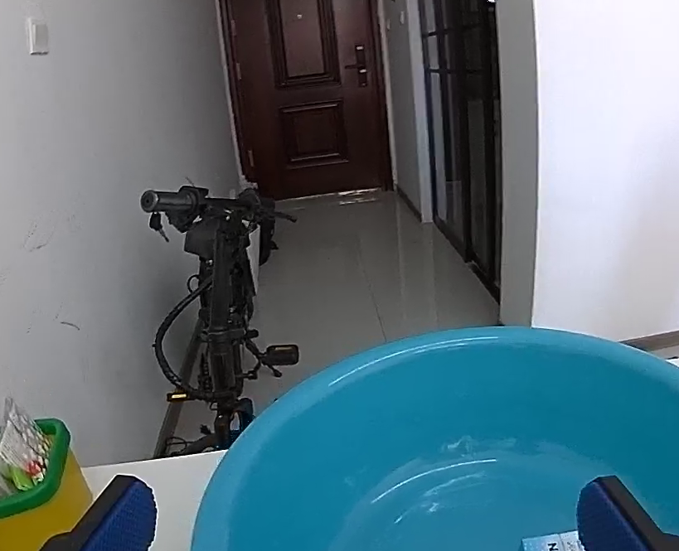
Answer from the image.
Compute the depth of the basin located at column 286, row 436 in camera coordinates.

31.8 centimetres

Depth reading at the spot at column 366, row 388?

36.4 centimetres

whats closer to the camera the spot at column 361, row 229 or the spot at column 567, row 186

the spot at column 567, row 186

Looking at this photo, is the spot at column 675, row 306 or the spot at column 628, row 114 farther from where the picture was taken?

the spot at column 675, row 306

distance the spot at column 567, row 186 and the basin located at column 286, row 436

139.7 centimetres

